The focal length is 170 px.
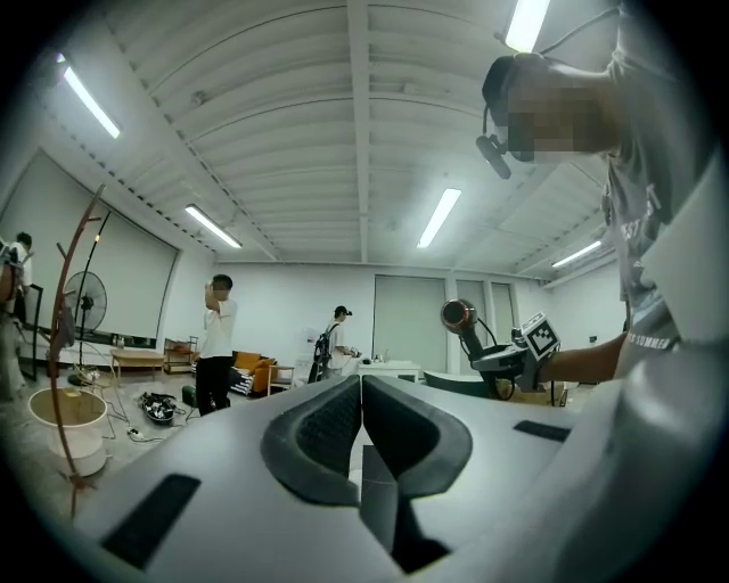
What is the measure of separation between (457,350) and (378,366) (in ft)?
5.524

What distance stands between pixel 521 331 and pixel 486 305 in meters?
3.866

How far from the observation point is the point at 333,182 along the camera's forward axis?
5.735 feet

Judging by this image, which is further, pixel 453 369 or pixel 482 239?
pixel 453 369

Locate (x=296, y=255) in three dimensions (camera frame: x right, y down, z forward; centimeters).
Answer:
(-138.5, -75.3, 342.7)

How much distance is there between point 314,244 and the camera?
10.245 ft

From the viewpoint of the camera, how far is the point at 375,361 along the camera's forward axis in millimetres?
2931

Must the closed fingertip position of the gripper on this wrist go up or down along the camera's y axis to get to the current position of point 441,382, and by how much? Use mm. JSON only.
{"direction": "down", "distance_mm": 1400}

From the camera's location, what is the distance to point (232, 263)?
11.421ft

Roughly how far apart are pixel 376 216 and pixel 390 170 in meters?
0.748

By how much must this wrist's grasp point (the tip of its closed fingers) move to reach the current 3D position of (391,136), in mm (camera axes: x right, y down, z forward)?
(240, -1419, 1083)

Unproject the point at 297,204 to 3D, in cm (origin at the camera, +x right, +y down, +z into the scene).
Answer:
(-87.4, -117.4, 208.8)

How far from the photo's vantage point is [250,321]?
10.445ft

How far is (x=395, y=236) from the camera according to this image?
2.732 meters

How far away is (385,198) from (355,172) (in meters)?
0.506

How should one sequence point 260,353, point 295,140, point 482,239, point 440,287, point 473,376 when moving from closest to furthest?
point 295,140 → point 482,239 → point 473,376 → point 260,353 → point 440,287

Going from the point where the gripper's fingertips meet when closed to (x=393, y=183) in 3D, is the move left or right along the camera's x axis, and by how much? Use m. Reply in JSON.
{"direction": "right", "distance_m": 0.333}

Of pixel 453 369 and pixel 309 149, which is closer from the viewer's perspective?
pixel 309 149

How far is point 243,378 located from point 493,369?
10.896 feet

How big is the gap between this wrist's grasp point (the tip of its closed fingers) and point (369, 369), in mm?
2714

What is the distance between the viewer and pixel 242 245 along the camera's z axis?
2.498 metres

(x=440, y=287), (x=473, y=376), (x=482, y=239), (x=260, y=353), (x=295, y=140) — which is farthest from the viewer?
(x=440, y=287)

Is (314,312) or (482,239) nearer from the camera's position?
(482,239)

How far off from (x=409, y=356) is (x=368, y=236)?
2373 millimetres

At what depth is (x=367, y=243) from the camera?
2996 mm

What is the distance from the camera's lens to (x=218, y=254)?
345.7 cm

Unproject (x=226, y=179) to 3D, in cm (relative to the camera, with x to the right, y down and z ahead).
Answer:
(-166.2, -136.8, 153.8)
